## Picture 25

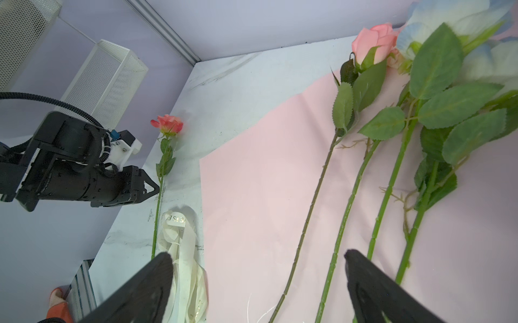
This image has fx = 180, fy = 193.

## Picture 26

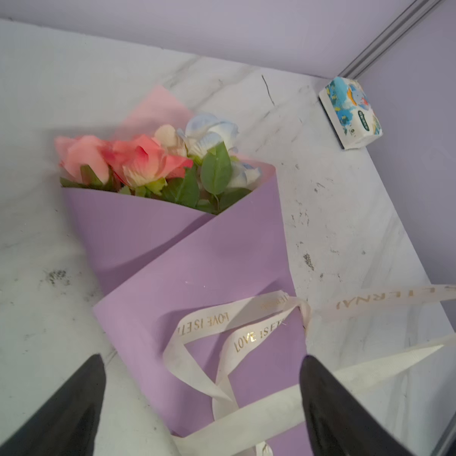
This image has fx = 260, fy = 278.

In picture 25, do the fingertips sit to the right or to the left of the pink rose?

Left.

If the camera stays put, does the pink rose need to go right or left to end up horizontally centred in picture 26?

Right.

